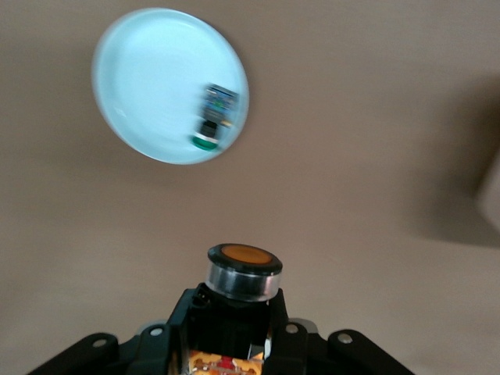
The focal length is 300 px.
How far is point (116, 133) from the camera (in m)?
0.419
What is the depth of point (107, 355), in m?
0.105
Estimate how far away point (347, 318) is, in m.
0.575
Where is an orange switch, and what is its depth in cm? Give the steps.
Position in the image: (243, 272)
Endpoints: (209, 267), (280, 279)
Size in pixels = sqrt((280 - 209)^2 + (279 - 267)^2) = 72 px
True size: about 3.2 cm
Distance from the camera = focal length * true size / size in pixels = 300 * 3.2 / 72 = 13.3 cm
